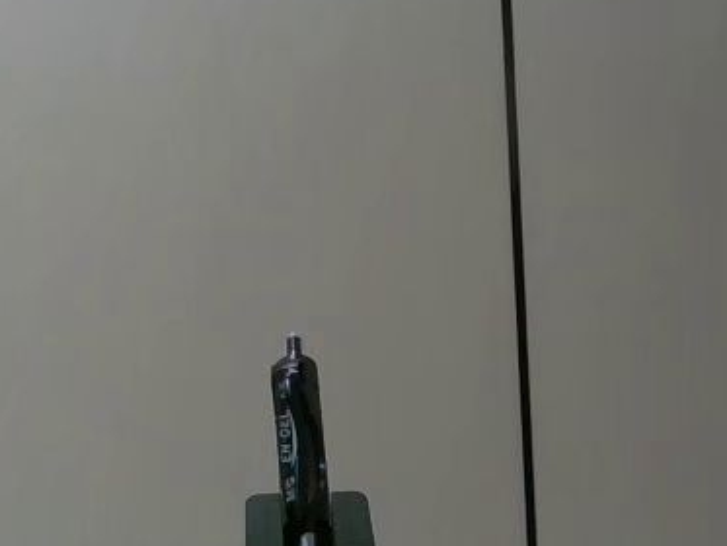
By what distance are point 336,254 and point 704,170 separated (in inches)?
5.69

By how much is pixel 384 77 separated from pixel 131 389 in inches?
7.00

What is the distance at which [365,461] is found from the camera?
12.96 inches

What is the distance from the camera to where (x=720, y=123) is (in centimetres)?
29.9

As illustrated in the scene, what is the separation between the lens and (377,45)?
12.49 inches

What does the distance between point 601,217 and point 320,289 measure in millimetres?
115

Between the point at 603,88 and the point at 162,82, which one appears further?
the point at 162,82

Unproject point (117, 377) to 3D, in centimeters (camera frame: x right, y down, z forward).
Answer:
(-11.3, 4.8, 34.4)

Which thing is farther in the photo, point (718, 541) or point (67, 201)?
point (67, 201)

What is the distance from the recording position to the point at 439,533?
326mm

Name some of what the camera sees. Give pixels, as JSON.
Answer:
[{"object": "black pen", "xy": [289, 437]}]

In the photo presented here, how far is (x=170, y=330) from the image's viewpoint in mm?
339

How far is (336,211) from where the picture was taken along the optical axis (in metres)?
0.32

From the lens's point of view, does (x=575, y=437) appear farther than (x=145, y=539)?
No

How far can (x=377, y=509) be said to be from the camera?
33.0cm

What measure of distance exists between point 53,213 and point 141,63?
3.15 inches

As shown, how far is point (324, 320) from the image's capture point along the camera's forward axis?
1.076 ft

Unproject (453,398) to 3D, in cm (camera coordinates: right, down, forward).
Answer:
(3.6, 5.2, 32.2)
